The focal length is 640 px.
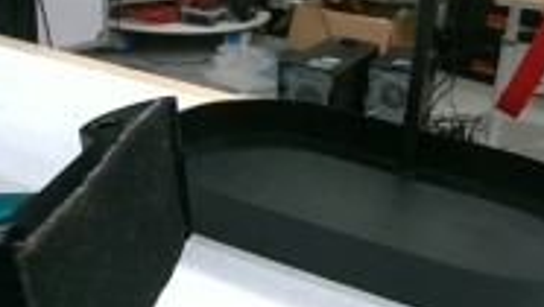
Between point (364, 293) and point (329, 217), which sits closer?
point (364, 293)

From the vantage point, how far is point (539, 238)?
0.376 metres

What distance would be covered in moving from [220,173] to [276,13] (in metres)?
2.983

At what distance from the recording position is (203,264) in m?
0.343

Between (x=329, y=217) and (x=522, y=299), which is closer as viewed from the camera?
(x=522, y=299)

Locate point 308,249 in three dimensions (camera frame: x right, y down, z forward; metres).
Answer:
(0.020, 0.049, 0.332)

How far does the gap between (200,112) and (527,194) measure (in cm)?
23.3

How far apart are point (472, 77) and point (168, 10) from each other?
1.438 m

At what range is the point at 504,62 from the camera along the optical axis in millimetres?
1781

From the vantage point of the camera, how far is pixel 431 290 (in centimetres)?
30.3

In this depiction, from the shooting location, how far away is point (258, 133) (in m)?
0.482

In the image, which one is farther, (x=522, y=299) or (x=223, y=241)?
(x=223, y=241)

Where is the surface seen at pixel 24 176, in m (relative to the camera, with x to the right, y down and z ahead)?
(-0.149, 0.013, 0.424)

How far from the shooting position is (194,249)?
356mm

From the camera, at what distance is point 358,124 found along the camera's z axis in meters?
0.466

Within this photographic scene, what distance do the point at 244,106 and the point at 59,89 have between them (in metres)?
0.191

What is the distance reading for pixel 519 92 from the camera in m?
0.374

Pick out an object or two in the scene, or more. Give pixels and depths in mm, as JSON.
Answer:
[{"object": "tray", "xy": [405, 223], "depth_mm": 390}]
